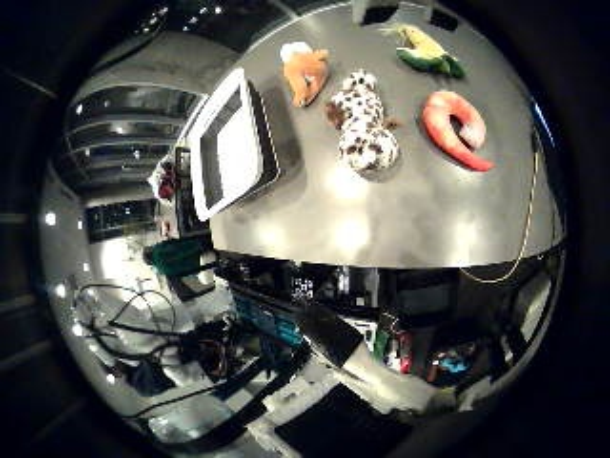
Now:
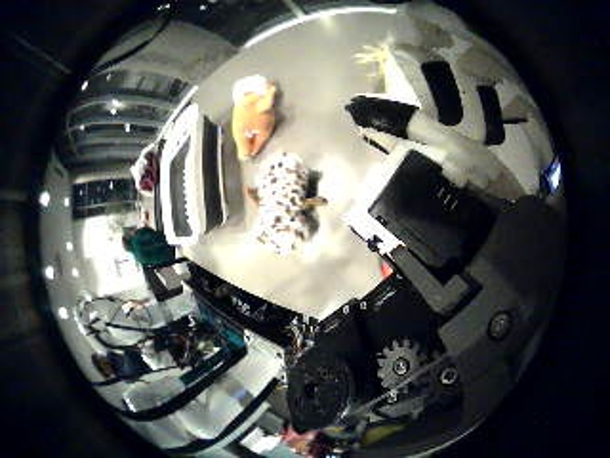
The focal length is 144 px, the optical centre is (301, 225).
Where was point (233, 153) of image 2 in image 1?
[280, 112]
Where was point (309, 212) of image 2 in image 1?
hidden
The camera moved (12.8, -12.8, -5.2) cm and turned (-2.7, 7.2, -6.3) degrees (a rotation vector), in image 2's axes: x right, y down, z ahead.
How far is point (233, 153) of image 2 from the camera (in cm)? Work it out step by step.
In image 1: (280, 112)
Lens distortion: too large to triangulate
Estimated depth ≈ 35.4 cm
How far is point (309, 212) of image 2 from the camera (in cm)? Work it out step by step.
In image 1: hidden, so can't triangulate
Estimated depth ≈ 27.5 cm
